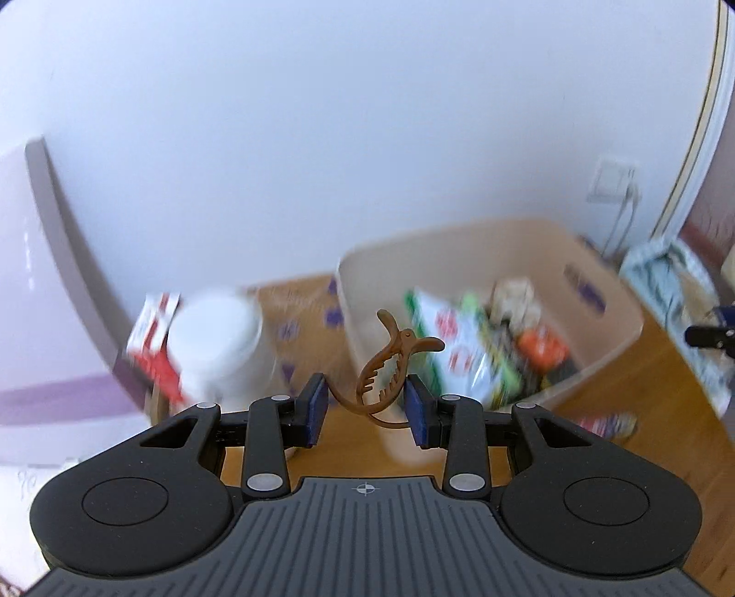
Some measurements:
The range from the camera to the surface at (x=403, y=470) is 32 cm.
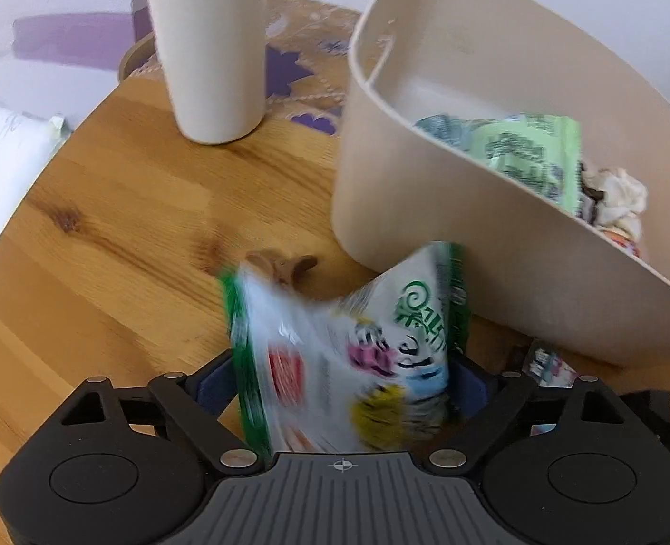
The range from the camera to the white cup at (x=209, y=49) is 16 cm.
